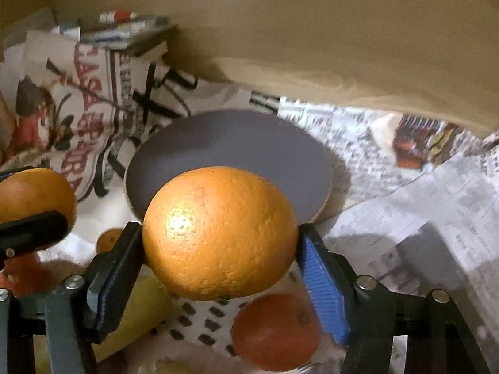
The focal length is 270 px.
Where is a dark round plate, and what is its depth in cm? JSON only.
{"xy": [256, 142], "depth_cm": 29.6}
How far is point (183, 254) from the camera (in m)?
0.09
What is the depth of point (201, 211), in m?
0.09
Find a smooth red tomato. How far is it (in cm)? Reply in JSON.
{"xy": [276, 329], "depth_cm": 11.8}
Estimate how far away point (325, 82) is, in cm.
32.5
